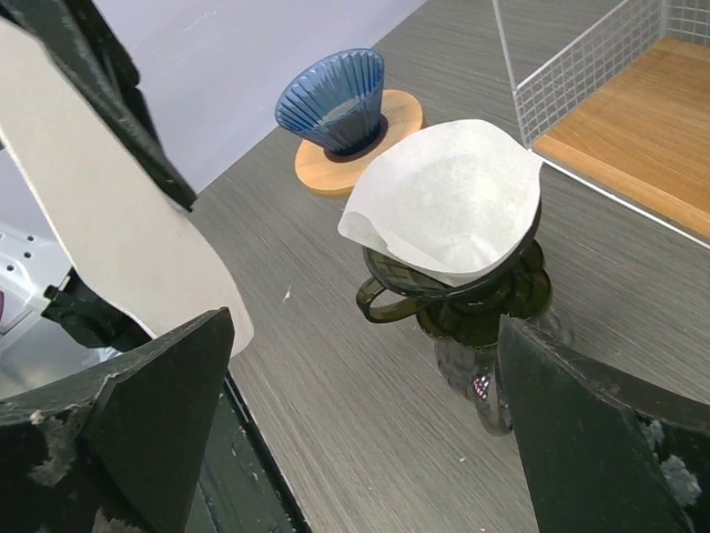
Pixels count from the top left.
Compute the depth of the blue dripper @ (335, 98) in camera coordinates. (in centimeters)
Its depth is about 39.7 centimeters.
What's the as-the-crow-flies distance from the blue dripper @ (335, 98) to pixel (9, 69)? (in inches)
Looks like 10.9 inches.
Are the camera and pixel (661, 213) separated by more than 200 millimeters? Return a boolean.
True
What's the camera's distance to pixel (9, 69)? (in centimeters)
It's about 14.5 centimeters away.
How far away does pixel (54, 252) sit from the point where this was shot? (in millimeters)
Estimated at 478 millimeters.
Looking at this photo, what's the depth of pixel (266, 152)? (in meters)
That's 0.747 meters.
